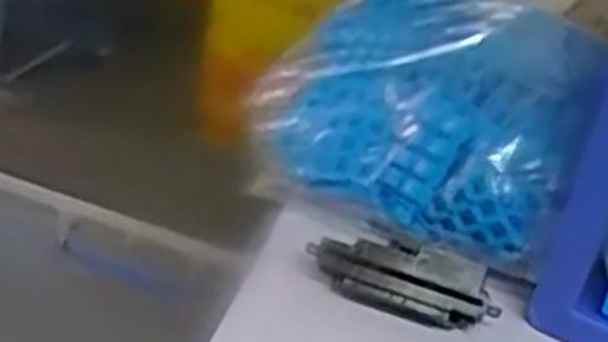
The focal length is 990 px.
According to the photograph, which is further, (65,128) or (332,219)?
(65,128)

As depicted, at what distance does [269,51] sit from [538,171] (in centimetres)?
116.0

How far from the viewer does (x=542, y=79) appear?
598 mm

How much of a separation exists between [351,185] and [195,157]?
1234mm

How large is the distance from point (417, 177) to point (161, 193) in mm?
1323

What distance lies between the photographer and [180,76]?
177.1 centimetres

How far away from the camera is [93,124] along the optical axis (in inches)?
74.25

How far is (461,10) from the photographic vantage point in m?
0.68

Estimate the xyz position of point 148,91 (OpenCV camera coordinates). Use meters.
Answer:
(-0.274, -0.140, 1.807)

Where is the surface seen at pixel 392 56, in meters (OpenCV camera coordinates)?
(0.057, -0.074, 0.644)

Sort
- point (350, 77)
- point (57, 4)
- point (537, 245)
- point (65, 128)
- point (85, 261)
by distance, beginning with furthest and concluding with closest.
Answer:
point (65, 128), point (57, 4), point (85, 261), point (350, 77), point (537, 245)

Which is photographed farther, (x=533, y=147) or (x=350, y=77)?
(x=350, y=77)

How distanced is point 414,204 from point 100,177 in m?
1.41

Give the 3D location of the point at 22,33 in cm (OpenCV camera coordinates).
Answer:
(-46.3, -22.5, 169.9)

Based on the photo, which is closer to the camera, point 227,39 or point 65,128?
point 227,39

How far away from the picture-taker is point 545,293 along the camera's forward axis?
1.792 feet

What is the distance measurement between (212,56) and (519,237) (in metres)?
1.25

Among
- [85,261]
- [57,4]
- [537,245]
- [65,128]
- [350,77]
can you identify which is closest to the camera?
[537,245]

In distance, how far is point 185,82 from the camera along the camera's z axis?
1772mm

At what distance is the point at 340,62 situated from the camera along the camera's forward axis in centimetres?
67.1

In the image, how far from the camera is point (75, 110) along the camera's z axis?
189.5cm

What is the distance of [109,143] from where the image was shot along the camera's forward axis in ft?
6.16
